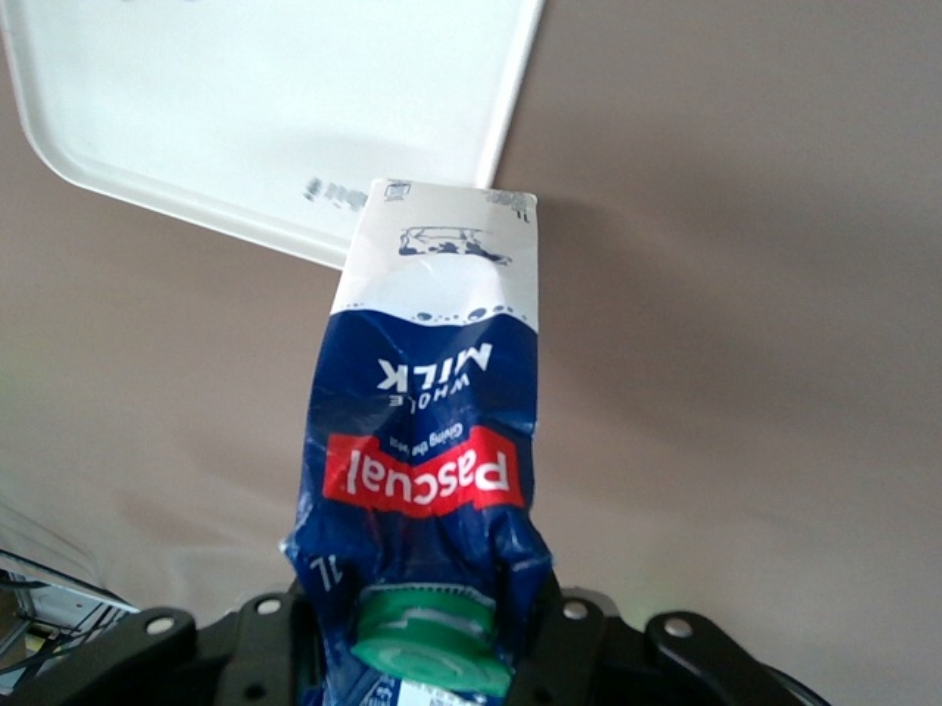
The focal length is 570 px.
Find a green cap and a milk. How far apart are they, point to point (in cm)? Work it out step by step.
Green cap: at (430, 636), depth ≈ 11.5 cm
Milk: at (434, 397), depth ≈ 15.4 cm
Gap across the image ≈ 4.5 cm
Depth gap = 15.4 - 11.5 = 3.9 cm
Total distance = √(gap across the image² + depth gap²) = √(4.5² + 3.9²) = 6.0 cm
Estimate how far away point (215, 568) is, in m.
0.644
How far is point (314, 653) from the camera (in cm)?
12.7
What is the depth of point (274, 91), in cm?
34.8
